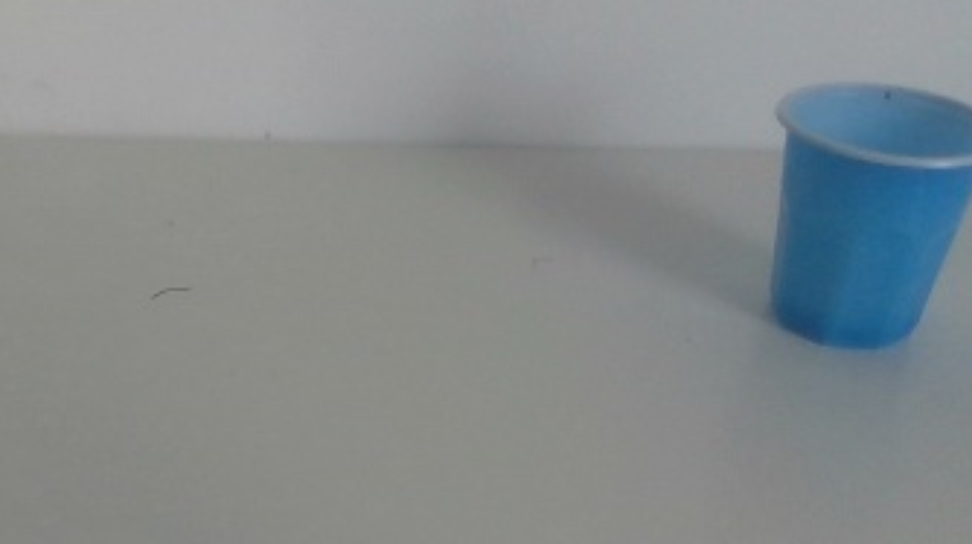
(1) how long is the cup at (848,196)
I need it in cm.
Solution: 9.4 centimeters
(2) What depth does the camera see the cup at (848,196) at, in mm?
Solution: 436 millimeters
